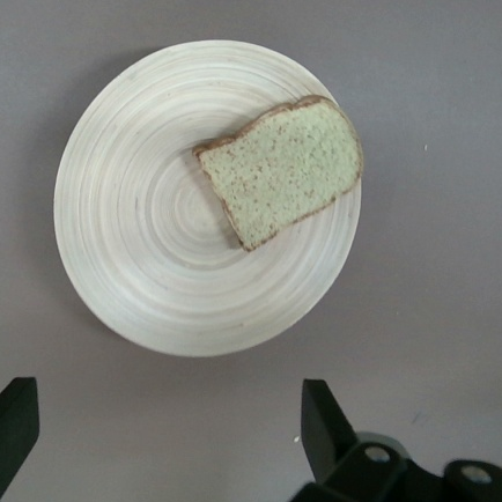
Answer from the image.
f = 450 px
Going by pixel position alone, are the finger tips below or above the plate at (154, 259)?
Below
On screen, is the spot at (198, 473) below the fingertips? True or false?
True
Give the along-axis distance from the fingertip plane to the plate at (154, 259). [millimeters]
289mm
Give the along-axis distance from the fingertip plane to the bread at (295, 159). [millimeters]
276mm
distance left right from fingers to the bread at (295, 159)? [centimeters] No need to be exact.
10cm right
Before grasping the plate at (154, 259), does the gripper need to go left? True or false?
True
